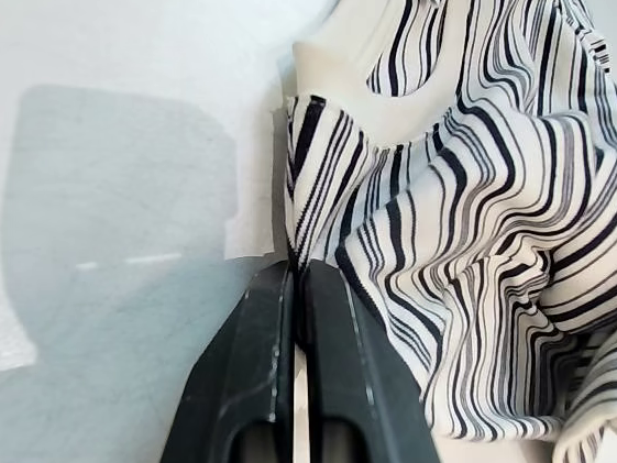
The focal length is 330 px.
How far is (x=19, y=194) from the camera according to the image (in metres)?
0.070

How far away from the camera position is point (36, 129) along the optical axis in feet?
0.240

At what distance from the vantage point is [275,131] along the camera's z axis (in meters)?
0.106

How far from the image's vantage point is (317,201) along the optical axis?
100mm

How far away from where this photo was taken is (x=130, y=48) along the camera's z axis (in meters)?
0.086

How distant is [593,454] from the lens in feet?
0.498

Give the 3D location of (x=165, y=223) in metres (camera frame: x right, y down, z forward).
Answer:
(-0.037, -0.002, 0.087)

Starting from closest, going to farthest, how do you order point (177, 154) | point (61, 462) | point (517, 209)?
point (61, 462) < point (177, 154) < point (517, 209)

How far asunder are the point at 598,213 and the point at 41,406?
0.191 m

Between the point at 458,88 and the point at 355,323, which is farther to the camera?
the point at 458,88

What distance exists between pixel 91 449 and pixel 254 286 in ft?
0.163

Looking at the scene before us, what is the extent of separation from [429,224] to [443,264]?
1.8 cm

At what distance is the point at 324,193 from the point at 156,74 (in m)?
0.055

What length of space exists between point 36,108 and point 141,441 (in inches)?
3.10

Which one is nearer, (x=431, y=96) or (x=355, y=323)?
(x=355, y=323)

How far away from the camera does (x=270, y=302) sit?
72 mm

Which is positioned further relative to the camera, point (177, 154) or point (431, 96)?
point (431, 96)

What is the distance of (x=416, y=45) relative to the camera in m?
0.150

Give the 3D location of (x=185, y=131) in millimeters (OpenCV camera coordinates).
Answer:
(-34, -27, 92)

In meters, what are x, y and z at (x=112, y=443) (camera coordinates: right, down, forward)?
(-0.044, 0.048, 0.072)

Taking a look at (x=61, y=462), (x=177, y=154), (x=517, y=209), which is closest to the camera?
(x=61, y=462)

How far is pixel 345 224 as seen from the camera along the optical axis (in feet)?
0.339
